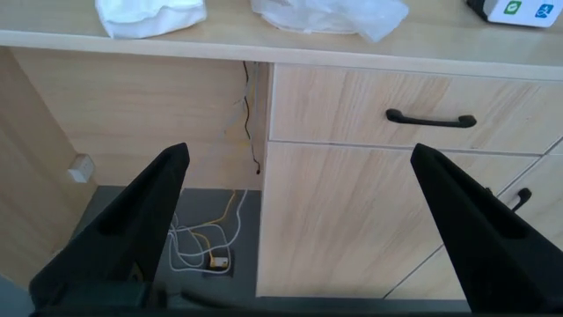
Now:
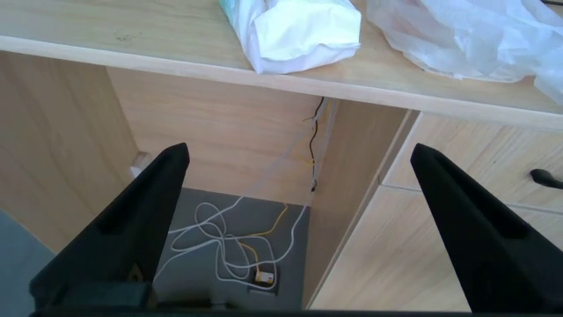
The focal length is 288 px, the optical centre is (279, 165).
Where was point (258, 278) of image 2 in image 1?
[212, 264]
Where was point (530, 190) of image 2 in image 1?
[392, 130]
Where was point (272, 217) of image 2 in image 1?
[222, 204]
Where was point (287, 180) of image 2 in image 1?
[231, 166]
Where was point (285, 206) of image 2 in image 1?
[233, 192]
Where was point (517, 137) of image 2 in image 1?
[362, 80]
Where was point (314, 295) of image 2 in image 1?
[258, 270]
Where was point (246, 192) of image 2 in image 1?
[195, 183]
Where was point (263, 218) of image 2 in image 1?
[213, 206]
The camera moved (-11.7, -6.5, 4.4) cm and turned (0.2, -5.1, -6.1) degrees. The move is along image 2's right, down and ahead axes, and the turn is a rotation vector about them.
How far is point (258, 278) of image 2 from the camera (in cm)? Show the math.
Match in image 1: (212, 264)
Lens distortion: small
With the camera's turn undone = (212, 264) rotated by (-0.2, 5.1, 6.1) degrees = (228, 257)
Shift in x = 228 − 258 = -30 px
Pixels from centre = 228 − 279 = -51 px
Depth = (focal length × move right − pixels from centre × move ahead) / shift = (288 × (-11.7) − (-51) × 4.4) / (-30) = (-3369.6 − (-224.4)) / (-30) = -3145.2 / (-30) = 104.8 cm
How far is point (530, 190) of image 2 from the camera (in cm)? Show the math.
Match in image 1: (392, 130)
Lens distortion: small
With the camera's turn undone = (392, 130) rotated by (-0.2, 5.1, 6.1) degrees = (426, 144)
Shift in x = 426 − 530 = -104 px
Pixels from centre = 426 − 279 = 147 px
Depth = (focal length × move right − pixels from centre × move ahead) / shift = (288 × (-11.7) − 147 × 4.4) / (-104) = (-3369.6 − 646.8) / (-104) = -4016.4 / (-104) = 38.6 cm
